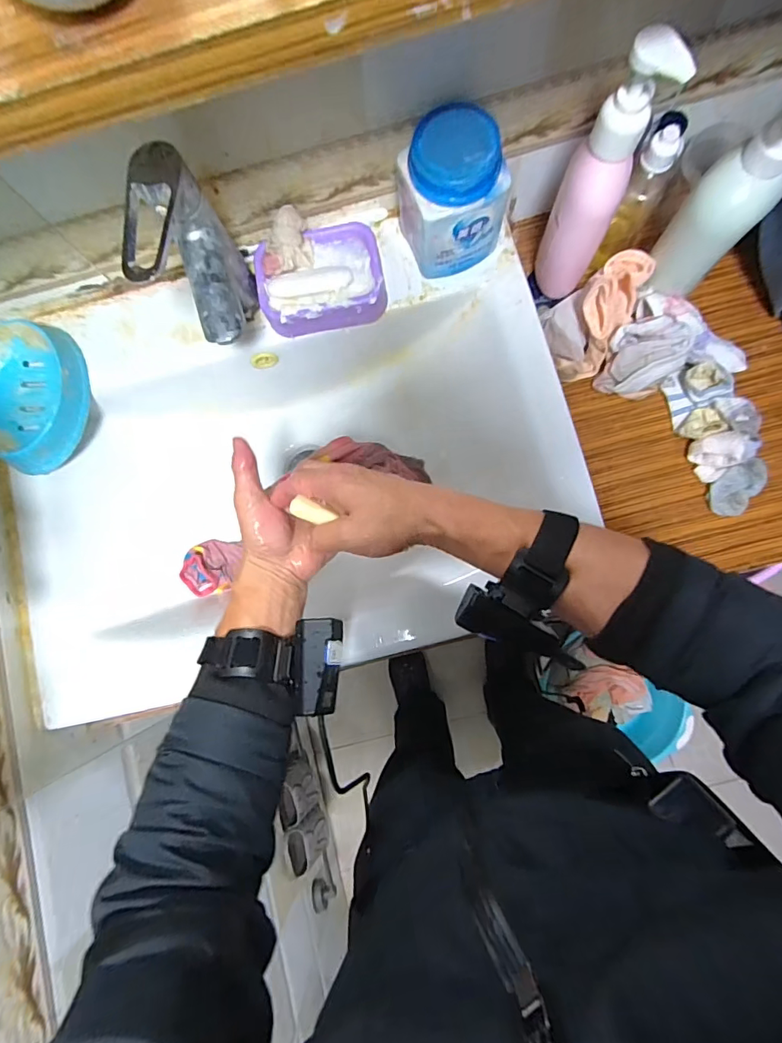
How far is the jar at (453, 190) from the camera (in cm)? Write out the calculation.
Edge pixels: (446, 104), (461, 272)
Actual span: about 15.7 cm
Apparent span = sqrt((461 - 446)^2 + (272 - 104)^2) = 169 px
Focal length: about 470 px
Depth = focal length * actual span / apparent span = 470 * 15.7 / 169 = 43.7 cm
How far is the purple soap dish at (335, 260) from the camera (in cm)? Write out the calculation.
Edge pixels: (257, 292), (382, 269)
Actual span: about 13.0 cm
Apparent span = sqrt((382 - 257)^2 + (292 - 269)^2) = 127 px
Depth = focal length * actual span / apparent span = 470 * 13.0 / 127 = 48.1 cm
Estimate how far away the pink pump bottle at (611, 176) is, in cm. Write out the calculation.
Edge pixels: (678, 31), (538, 293)
Actual span: about 26.7 cm
Apparent span = sqrt((678 - 538)^2 + (293 - 31)^2) = 297 px
Depth = focal length * actual span / apparent span = 470 * 26.7 / 297 = 42.3 cm
